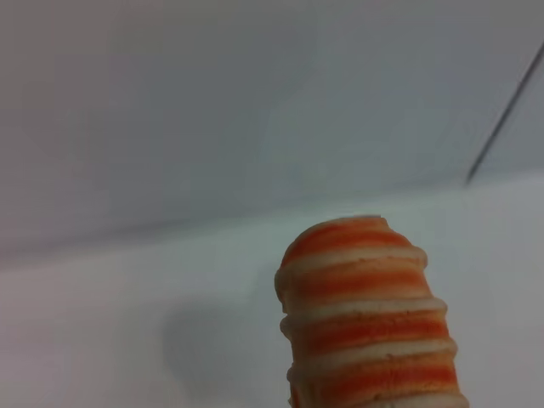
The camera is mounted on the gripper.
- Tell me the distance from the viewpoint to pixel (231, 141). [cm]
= 32.2
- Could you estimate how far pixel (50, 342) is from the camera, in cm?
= 31.0
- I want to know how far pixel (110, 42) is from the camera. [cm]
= 24.6
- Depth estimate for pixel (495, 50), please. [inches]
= 11.9
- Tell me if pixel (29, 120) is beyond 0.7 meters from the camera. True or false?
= False
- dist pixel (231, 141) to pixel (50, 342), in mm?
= 162
